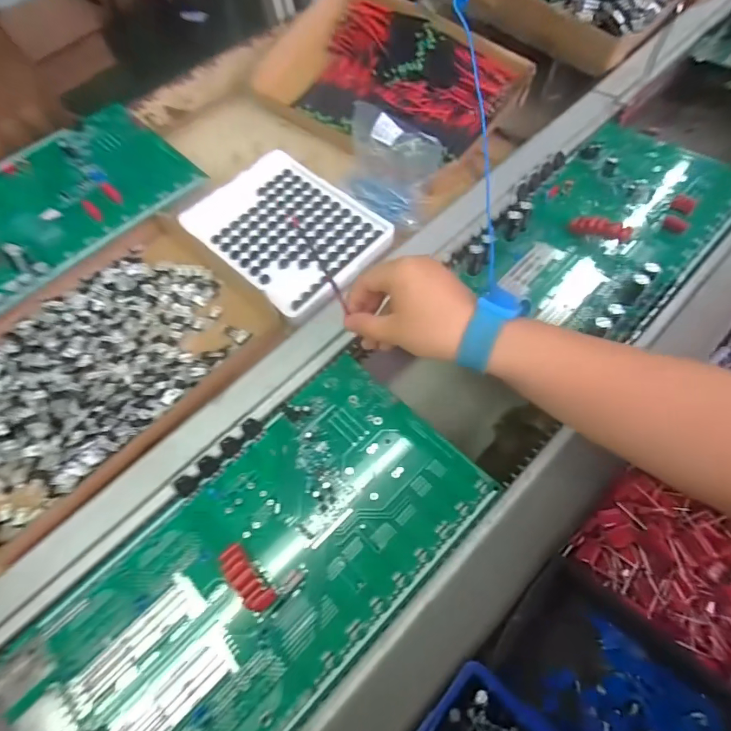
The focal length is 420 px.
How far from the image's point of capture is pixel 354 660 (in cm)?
28.4

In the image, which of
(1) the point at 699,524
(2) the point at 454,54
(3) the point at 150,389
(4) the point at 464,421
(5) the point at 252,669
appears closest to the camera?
(5) the point at 252,669

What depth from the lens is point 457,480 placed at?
0.34 m

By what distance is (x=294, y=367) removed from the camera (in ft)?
1.31

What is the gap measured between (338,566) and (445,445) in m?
0.13

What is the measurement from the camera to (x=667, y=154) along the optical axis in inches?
19.13

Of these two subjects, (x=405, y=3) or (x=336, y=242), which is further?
(x=405, y=3)

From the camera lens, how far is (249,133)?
569mm

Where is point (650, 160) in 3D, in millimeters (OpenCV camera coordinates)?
(327, -236, 485)

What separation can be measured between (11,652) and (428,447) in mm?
351

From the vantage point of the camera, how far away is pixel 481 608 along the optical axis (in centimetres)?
28.5

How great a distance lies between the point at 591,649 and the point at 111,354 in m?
0.49

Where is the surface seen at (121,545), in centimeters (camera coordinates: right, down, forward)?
(-20.1, 14.8, 34.7)

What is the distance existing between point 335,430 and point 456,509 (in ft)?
0.39

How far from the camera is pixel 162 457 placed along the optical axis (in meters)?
0.36

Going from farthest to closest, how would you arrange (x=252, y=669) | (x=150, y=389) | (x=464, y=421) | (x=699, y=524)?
(x=464, y=421), (x=150, y=389), (x=699, y=524), (x=252, y=669)

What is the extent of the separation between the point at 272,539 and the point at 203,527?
6.1 cm

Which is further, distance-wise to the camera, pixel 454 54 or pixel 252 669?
pixel 454 54

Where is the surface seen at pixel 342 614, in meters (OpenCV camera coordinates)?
(-0.016, 0.177, 0.299)

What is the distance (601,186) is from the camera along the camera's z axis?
46.9 cm

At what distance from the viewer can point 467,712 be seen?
0.27 metres

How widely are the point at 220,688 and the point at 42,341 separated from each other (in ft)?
1.17

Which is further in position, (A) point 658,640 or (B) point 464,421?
(B) point 464,421
